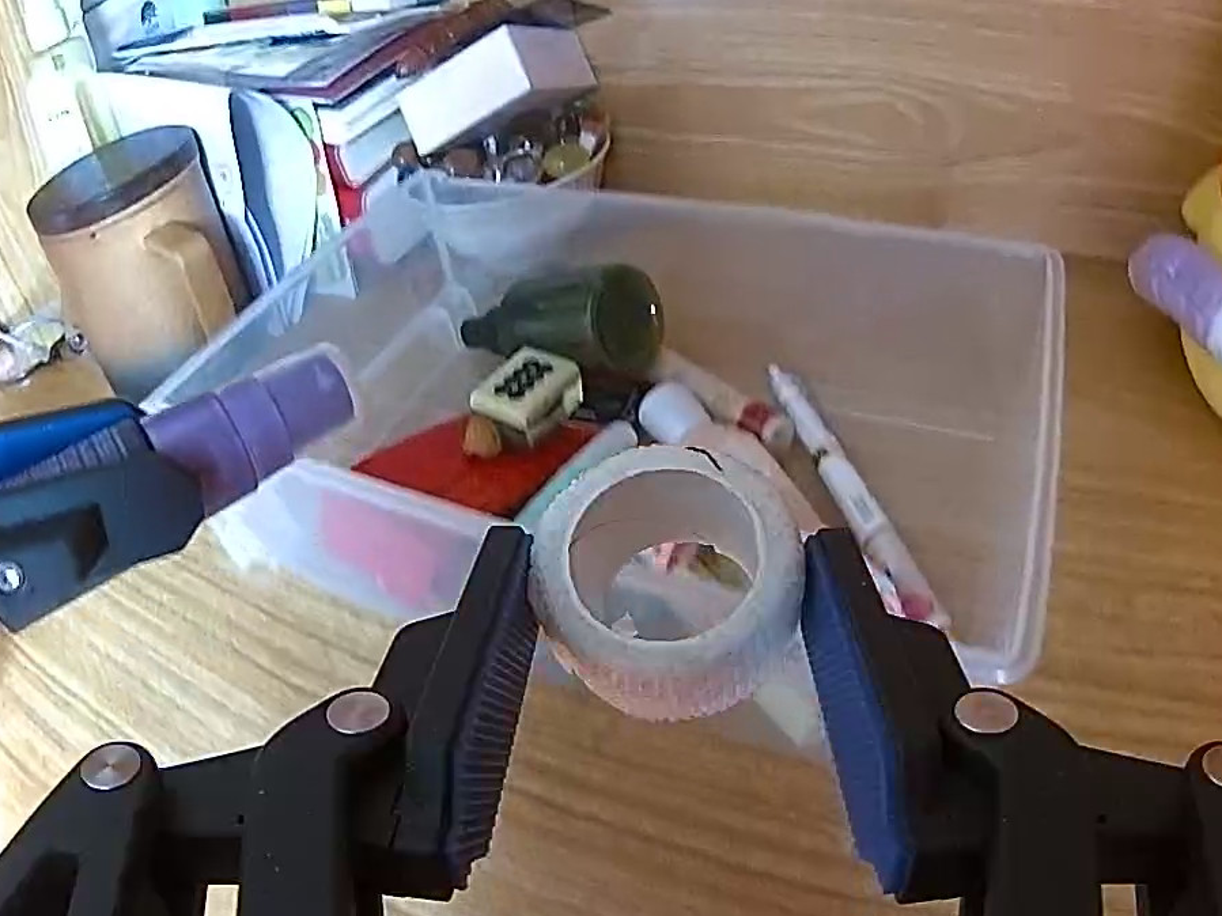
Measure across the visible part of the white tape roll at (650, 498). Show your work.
Real span ≈ 4.0 cm
Edges: (666, 447), (666, 719)
Span in pixels = 719 - 447 = 272 px
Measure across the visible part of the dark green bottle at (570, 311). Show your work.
Real span ≈ 6.3 cm
Edges: (501, 301), (662, 325)
Span in pixels = √((662 - 501)² + (325 - 301)²) = 163 px
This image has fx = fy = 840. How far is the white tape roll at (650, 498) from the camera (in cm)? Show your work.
Depth = focal length × real span / span in pixels = 840 × 4.0 / 272 = 12.4 cm
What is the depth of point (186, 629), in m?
0.26
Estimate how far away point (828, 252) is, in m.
0.29
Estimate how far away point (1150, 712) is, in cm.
19.6
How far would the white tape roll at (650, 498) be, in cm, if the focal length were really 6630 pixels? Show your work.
Depth = focal length × real span / span in pixels = 6630 × 4.0 / 272 = 97.5 cm
